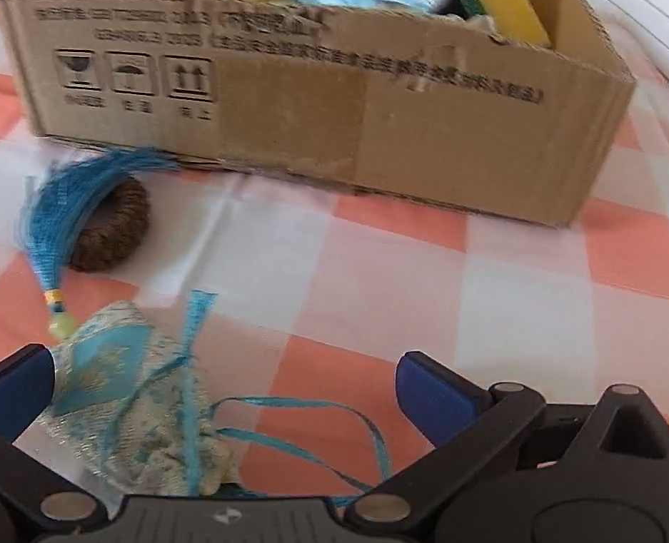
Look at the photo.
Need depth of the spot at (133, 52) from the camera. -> 17.7 cm
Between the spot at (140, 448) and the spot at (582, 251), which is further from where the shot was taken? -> the spot at (582, 251)
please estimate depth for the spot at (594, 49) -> 19.4 cm
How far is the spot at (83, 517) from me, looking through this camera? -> 5.2 cm
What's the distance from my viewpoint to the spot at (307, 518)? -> 5.8 cm
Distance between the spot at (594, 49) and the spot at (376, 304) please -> 14.3 cm
